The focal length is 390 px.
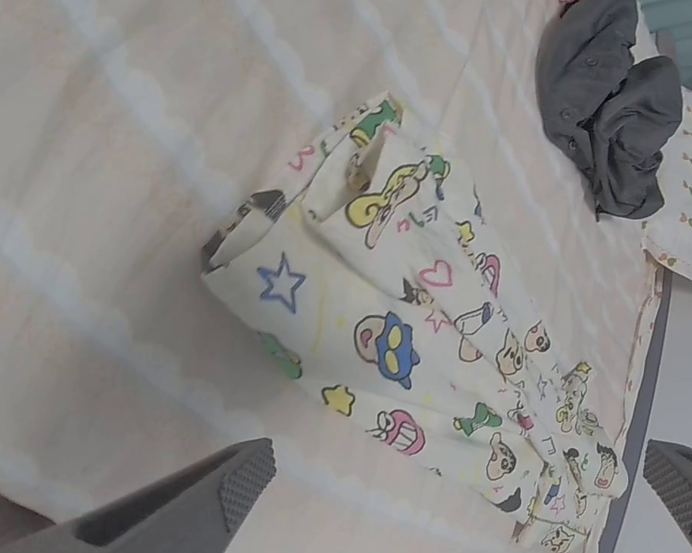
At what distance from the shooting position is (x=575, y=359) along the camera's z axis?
44.4 cm

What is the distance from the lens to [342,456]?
0.24m

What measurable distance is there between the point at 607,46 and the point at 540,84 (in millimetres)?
94

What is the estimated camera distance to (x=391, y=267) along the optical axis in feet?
0.71

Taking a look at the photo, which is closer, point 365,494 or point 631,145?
point 365,494

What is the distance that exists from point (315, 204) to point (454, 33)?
8.31 inches

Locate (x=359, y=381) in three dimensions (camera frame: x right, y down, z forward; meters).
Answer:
(0.006, 0.058, 0.219)

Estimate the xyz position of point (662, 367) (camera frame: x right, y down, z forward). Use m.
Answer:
(0.728, 0.233, 0.724)

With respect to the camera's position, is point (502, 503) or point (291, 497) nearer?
point (291, 497)

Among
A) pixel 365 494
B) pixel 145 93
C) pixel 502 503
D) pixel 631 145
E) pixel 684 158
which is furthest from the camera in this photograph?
pixel 684 158

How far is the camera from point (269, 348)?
7.98 inches

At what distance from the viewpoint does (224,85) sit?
0.19 metres

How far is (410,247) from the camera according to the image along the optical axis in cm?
23.1

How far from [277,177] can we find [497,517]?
1.237 feet

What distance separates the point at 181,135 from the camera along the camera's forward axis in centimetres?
17.8

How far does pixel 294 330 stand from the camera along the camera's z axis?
0.625 ft

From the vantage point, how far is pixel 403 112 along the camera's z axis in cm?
23.8

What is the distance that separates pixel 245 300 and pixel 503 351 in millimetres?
211

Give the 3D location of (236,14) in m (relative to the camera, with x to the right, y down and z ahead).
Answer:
(-0.064, -0.133, 0.186)

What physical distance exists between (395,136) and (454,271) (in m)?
0.10

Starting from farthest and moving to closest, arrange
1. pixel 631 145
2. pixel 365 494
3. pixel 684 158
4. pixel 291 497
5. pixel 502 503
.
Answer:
1. pixel 684 158
2. pixel 631 145
3. pixel 502 503
4. pixel 365 494
5. pixel 291 497

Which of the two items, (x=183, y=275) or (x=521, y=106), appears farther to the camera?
(x=521, y=106)

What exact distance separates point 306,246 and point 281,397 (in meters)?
0.08
